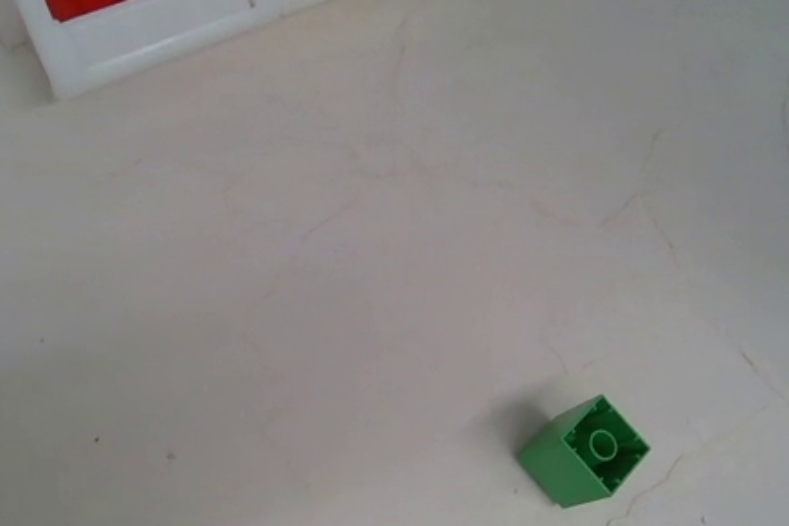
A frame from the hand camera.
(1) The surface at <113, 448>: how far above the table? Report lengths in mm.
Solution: 0 millimetres.
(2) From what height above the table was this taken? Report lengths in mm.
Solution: 294 millimetres.
